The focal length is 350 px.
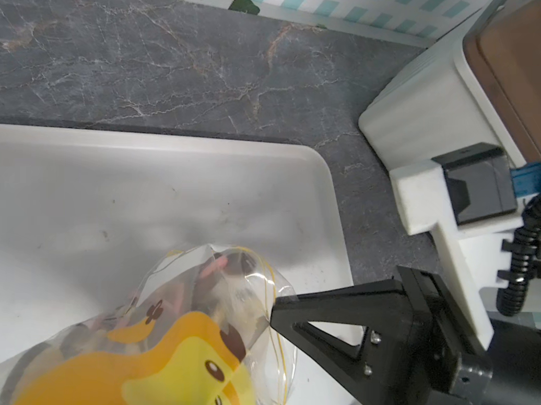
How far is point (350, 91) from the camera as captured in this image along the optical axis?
1.693 ft

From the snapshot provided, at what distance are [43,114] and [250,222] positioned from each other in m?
0.208

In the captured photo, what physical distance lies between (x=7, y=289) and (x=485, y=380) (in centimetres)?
27.6

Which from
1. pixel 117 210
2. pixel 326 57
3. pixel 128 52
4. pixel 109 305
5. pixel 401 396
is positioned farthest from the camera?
pixel 326 57

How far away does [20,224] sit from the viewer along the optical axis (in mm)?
223

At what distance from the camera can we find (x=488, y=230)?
0.189m

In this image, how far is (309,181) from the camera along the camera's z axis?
16.51 inches

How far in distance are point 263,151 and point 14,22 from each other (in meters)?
0.253

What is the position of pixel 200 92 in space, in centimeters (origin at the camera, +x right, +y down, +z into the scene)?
(-7.4, -10.6, 36.5)

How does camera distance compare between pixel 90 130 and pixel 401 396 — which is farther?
pixel 90 130

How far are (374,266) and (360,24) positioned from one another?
1.182ft

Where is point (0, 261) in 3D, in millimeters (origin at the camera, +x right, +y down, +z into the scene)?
(-189, 38, 209)

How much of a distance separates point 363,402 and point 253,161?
0.231 m

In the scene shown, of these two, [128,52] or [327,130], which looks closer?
[128,52]

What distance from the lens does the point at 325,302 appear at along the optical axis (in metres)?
0.228

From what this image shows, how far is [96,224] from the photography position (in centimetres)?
25.8

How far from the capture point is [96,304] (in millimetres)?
242

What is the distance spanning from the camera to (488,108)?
0.403 metres

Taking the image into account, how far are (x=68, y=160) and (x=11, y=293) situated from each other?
0.107m

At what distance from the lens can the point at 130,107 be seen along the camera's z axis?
31.0cm

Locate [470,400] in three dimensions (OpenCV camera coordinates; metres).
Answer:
(0.087, 0.085, 0.177)

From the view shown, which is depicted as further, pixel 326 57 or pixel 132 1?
pixel 326 57

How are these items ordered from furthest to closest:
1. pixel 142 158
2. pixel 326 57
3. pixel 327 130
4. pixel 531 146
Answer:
pixel 326 57, pixel 327 130, pixel 531 146, pixel 142 158
